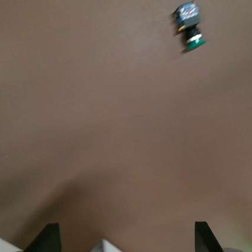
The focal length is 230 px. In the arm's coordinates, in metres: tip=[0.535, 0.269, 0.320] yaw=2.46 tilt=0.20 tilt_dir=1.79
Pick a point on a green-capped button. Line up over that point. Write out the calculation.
Green-capped button: at (190, 27)
Going straight down, the gripper lands at: (111, 135)
Error right in the image ≈ 0.158 m
Error up in the image ≈ 0.208 m
Image right, in the arm's axes = (cos(yaw), sin(yaw)) = (cos(2.46), sin(2.46)) = (-0.777, 0.630)
Image up, in the arm's axes = (-sin(yaw), cos(yaw)) = (-0.630, -0.777)
Move = error right × image right + error up × image up = 0.158 × (-0.777, 0.630) + 0.208 × (-0.630, -0.777) = (-0.254, -0.062) m
Goal = tip + move = (0.535, 0.269) + (-0.254, -0.062) = (0.281, 0.207) m
Length of the move = √((-0.254)² + (-0.062)²) = 0.261 m
Lined up to begin with (within 0.02 m)? 0.261 ≥ 0.02, so no
